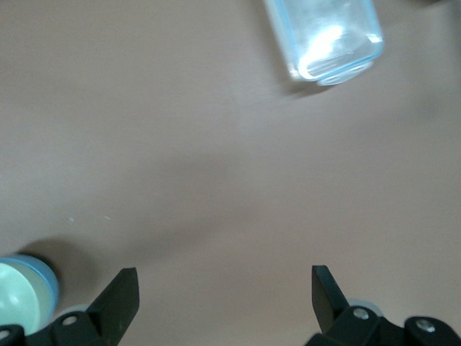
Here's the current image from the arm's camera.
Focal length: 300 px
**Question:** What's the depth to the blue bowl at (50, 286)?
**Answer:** 45.7 centimeters

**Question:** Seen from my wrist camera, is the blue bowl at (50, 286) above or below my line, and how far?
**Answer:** Down by 16.4 centimeters

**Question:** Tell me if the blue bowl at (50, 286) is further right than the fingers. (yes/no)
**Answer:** No

